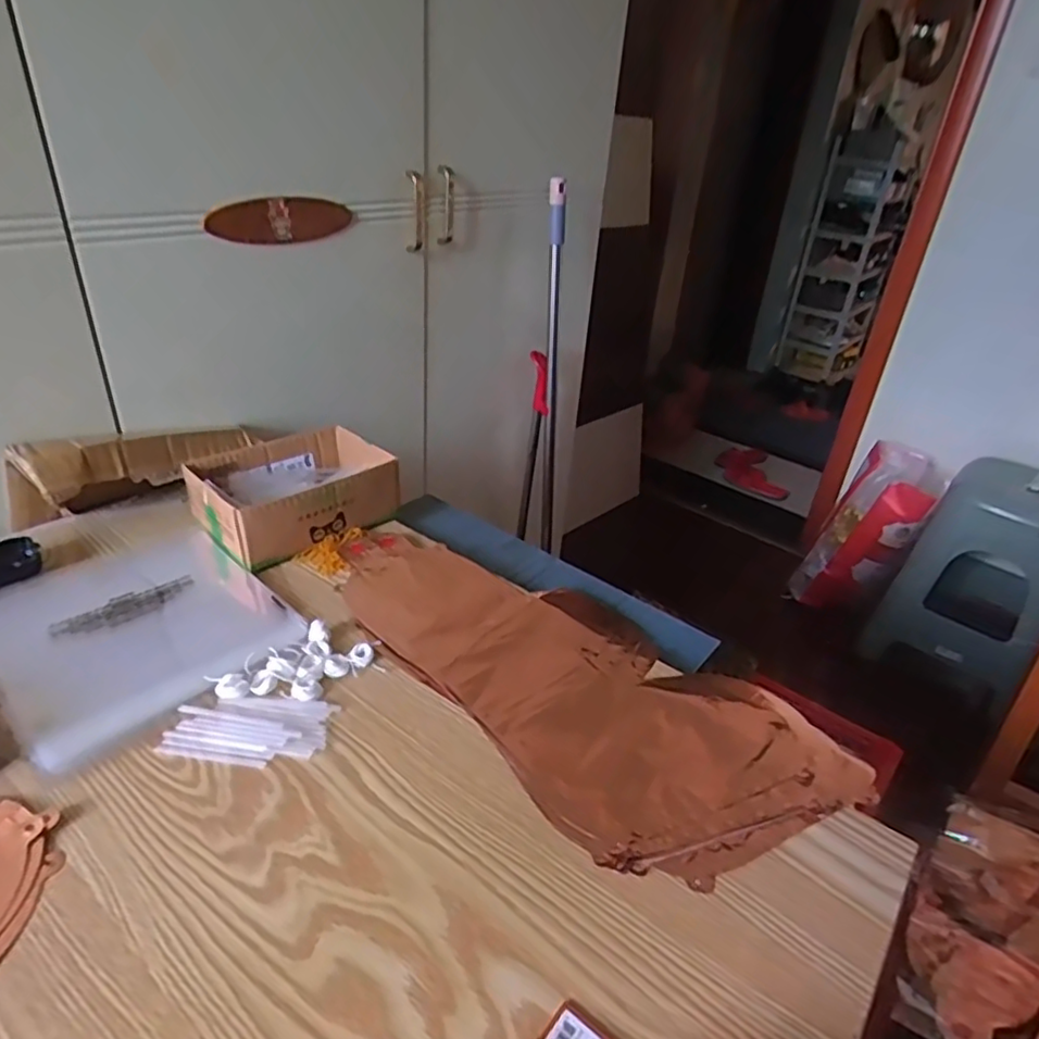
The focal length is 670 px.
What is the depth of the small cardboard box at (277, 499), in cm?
71.6
